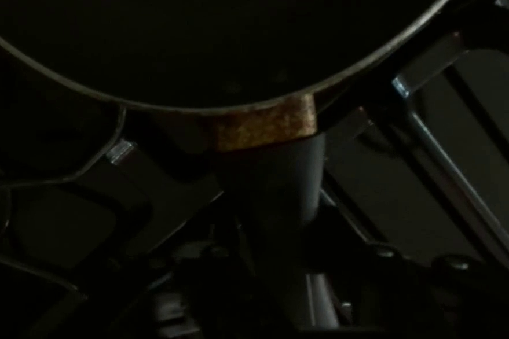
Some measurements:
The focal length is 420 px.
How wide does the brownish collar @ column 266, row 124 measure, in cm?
1.2 centimeters.

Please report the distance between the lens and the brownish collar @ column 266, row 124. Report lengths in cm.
14.9 centimeters.

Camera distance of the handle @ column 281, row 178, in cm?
15.2 centimeters.

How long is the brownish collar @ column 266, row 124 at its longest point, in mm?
37 millimeters.

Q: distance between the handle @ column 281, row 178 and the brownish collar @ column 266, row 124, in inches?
0.8 inches.

